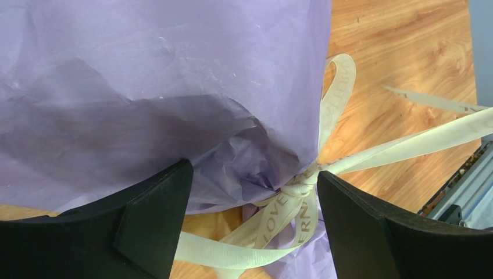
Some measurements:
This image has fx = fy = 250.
| the cream ribbon L-R distance from jaws | 0.8 centimeters left |
| lens-to-cream ribbon distance | 15.2 centimeters |
